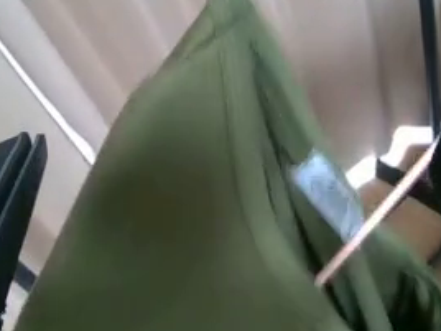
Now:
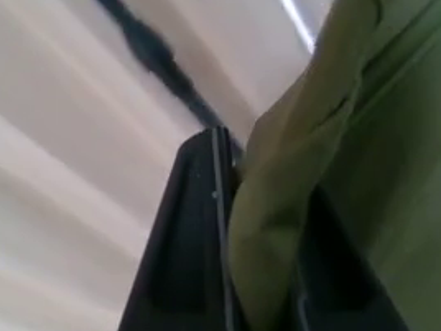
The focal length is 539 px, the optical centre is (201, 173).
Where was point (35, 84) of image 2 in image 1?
out of view
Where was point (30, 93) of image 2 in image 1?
out of view
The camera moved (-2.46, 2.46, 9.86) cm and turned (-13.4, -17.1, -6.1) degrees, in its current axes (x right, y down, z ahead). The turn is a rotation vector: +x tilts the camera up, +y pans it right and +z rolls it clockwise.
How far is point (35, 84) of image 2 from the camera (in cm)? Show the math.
In image 1: out of view, so can't triangulate
Estimated depth ≈ 77.6 cm
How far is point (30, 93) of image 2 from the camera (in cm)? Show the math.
In image 1: out of view, so can't triangulate
Estimated depth ≈ 77.5 cm
